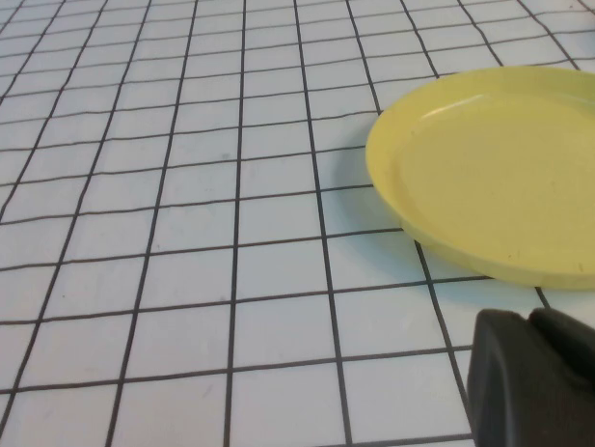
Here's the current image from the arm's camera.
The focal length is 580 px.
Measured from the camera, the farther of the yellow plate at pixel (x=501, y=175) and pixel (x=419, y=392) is the yellow plate at pixel (x=501, y=175).
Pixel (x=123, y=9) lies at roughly 593mm from the camera.
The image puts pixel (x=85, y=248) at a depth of 334mm.
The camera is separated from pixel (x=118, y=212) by 354mm.
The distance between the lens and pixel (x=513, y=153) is 348mm.
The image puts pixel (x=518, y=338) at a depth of 97mm.
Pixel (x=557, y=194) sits 319mm from the camera.
